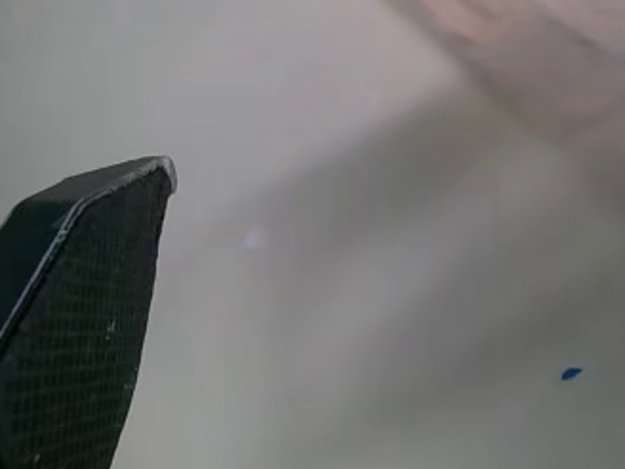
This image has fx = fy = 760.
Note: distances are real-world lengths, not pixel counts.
Operator: what is distance between the point at <404, 157> and the point at <105, 412>
Roughly is fine. Say it as you would aloud.
Robot: Twelve centimetres
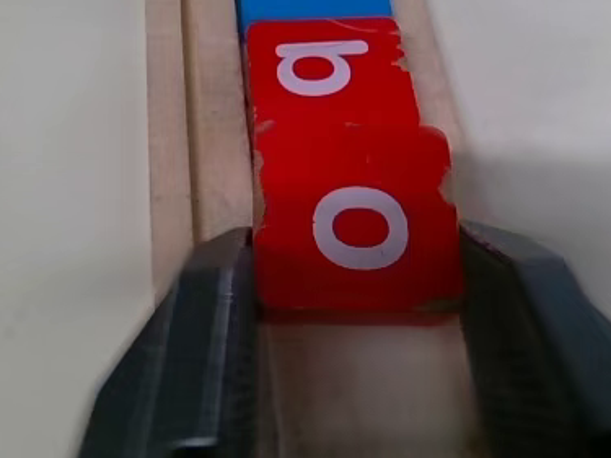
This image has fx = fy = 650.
Operator: what is distance between the point at <264, 171> and the point at <429, 406>
Roughly is fine. Say it as you would aloud.
Robot: Five centimetres
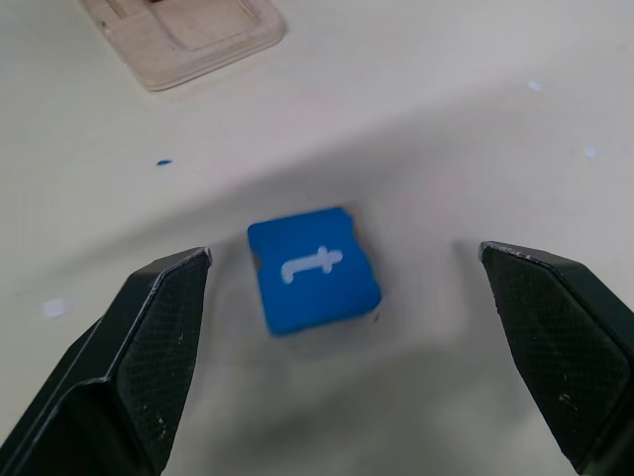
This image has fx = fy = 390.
Operator: what is distance between the point at <436, 209> and the point at <229, 456>
Roughly is fine. Say it as you would aloud.
Robot: Nine centimetres
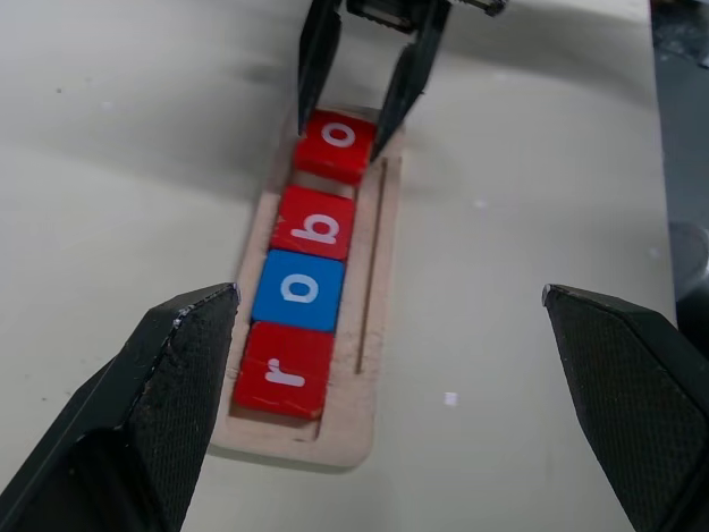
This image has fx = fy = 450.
Operator: what is distance between the point at <693, 362> and the point at <172, 340>
Roughly is fine. Say it as you would aloud.
Robot: Eight centimetres
